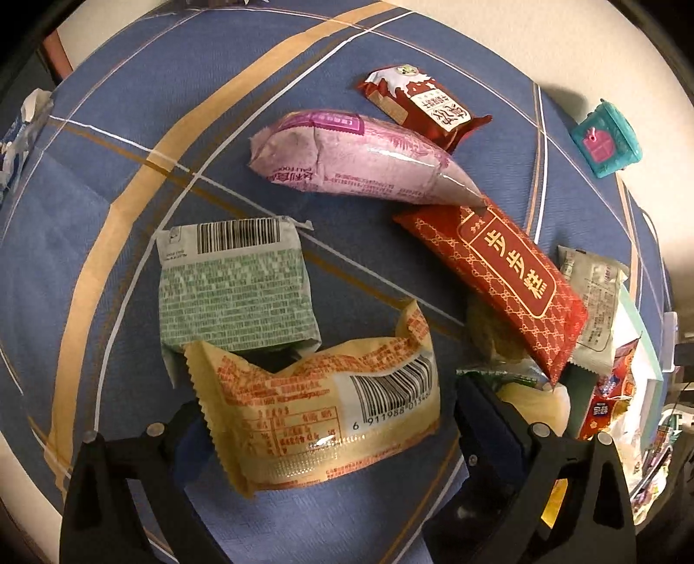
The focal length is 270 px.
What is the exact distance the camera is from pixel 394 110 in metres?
0.137

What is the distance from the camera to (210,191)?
0.390ft

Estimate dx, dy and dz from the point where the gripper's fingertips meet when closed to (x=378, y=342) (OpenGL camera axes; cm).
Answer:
(1.3, 1.8, 3.2)

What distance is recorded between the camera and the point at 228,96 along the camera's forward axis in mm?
129

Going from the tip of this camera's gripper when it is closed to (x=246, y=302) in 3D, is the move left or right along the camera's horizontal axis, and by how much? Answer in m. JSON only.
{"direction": "left", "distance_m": 0.036}

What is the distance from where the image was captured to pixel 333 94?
14.0 cm

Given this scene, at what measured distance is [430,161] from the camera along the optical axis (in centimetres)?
9.4

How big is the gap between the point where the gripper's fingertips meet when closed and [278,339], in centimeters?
4.8

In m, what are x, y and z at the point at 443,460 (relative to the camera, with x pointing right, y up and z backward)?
(0.054, -0.090, -0.120)

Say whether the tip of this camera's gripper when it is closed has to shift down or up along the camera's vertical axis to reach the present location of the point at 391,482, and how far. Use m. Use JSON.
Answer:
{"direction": "down", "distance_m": 0.062}

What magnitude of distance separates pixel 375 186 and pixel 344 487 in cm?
14.3

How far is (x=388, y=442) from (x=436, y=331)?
0.066 m

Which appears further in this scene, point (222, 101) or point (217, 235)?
point (222, 101)

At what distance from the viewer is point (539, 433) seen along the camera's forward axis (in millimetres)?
61

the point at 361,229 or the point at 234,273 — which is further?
the point at 361,229

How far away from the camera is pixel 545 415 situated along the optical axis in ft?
0.327

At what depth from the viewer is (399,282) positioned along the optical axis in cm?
12.9

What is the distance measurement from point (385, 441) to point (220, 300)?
0.076m

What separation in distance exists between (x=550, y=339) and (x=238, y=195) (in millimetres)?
169

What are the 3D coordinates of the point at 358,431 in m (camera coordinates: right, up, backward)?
(0.004, -0.041, -0.075)

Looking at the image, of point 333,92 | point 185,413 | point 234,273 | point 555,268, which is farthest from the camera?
point 333,92

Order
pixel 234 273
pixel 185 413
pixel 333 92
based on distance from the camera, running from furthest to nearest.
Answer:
1. pixel 333 92
2. pixel 234 273
3. pixel 185 413

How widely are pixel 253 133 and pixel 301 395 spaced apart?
0.462 feet

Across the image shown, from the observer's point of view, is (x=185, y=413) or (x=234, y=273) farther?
(x=234, y=273)

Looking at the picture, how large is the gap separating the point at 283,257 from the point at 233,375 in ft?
0.152

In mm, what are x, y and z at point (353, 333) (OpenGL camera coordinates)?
(4, -16, -122)

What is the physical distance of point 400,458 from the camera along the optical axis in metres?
0.117
